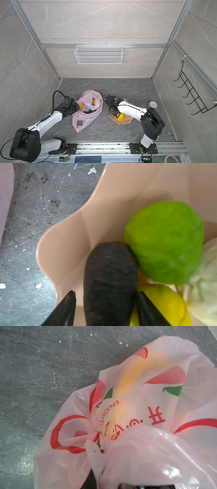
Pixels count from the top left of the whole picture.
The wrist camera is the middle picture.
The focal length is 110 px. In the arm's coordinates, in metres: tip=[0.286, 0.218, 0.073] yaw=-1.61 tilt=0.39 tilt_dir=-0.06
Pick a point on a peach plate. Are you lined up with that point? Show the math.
Peach plate: at (125, 178)
Where the gripper would land: (105, 266)
Offset right in the image ≈ 0.017 m
Offset up in the image ≈ 0.095 m
Image right, in the arm's axes = (cos(yaw), sin(yaw)) = (cos(-1.61), sin(-1.61)) = (-0.039, -0.999)
Image up, in the arm's axes = (-sin(yaw), cos(yaw)) = (0.999, -0.039)
Move = offset right * image right + offset up * image up = 0.017 * (-0.039, -0.999) + 0.095 * (0.999, -0.039) = (0.094, -0.021) m
Goal = tip + move = (0.286, 0.218) + (0.094, -0.021) = (0.380, 0.197) m
Distance to move = sqrt(0.094^2 + (-0.021)^2) = 0.096 m
Lined up (within 0.02 m)? 0.096 >= 0.02, so no
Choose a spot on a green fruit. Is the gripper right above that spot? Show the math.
Green fruit: at (165, 244)
Where the gripper would land: (105, 266)
Offset right in the image ≈ 0.049 m
Offset up in the image ≈ 0.042 m
Image right, in the arm's axes = (cos(yaw), sin(yaw)) = (cos(-1.61), sin(-1.61)) = (-0.039, -0.999)
Image up, in the arm's axes = (-sin(yaw), cos(yaw)) = (0.999, -0.039)
Move = offset right * image right + offset up * image up = 0.049 * (-0.039, -0.999) + 0.042 * (0.999, -0.039) = (0.040, -0.051) m
Goal = tip + move = (0.286, 0.218) + (0.040, -0.051) = (0.326, 0.167) m
Distance to move = sqrt(0.040^2 + (-0.051)^2) = 0.065 m
Lined up (within 0.02 m)? 0.065 >= 0.02, so no
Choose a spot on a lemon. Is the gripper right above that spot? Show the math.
Lemon: at (163, 302)
Where the gripper would land: (105, 266)
Offset right in the image ≈ 0.051 m
Offset up in the image ≈ -0.008 m
Image right, in the arm's axes = (cos(yaw), sin(yaw)) = (cos(-1.61), sin(-1.61)) = (-0.039, -0.999)
Image up, in the arm's axes = (-sin(yaw), cos(yaw)) = (0.999, -0.039)
Move = offset right * image right + offset up * image up = 0.051 * (-0.039, -0.999) + (-0.008) * (0.999, -0.039) = (-0.010, -0.051) m
Goal = tip + move = (0.286, 0.218) + (-0.010, -0.051) = (0.276, 0.167) m
Distance to move = sqrt((-0.010)^2 + (-0.051)^2) = 0.052 m
Lined up (within 0.02 m)? 0.052 >= 0.02, so no
